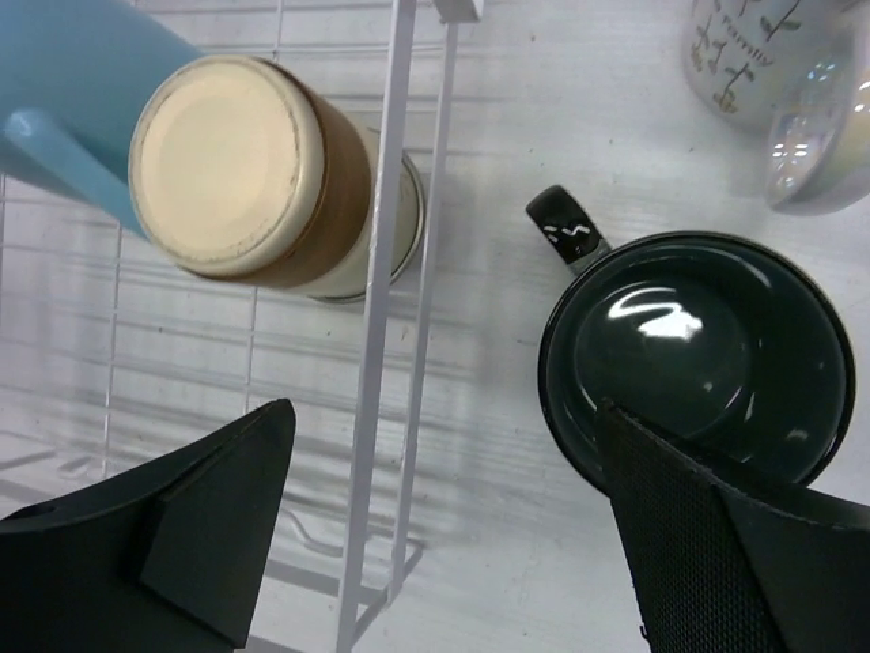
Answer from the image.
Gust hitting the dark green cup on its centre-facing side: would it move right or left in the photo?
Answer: right
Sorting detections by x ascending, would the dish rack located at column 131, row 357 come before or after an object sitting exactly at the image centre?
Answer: before
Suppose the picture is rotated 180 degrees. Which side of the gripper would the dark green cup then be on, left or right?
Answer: left
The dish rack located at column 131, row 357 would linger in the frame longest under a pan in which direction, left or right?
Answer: left
